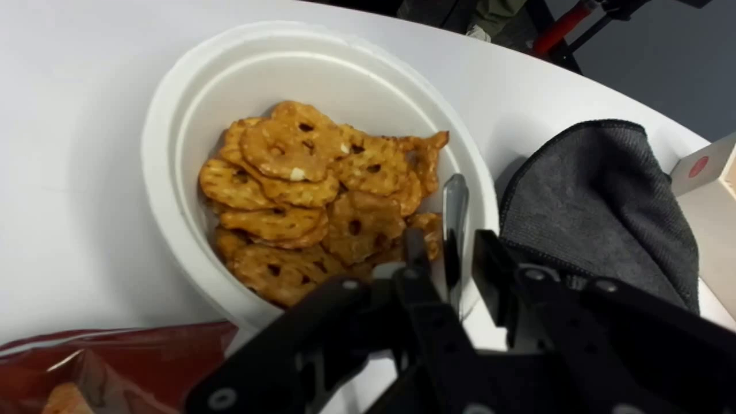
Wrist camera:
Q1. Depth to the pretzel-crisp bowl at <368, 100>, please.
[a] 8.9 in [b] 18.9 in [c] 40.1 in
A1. a

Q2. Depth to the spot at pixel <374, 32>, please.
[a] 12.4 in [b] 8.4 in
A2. a

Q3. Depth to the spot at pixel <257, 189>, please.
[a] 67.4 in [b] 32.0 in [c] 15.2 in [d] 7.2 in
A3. d

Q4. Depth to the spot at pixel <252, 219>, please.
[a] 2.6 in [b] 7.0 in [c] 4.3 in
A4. b

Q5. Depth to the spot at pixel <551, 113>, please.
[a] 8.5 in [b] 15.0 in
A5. b

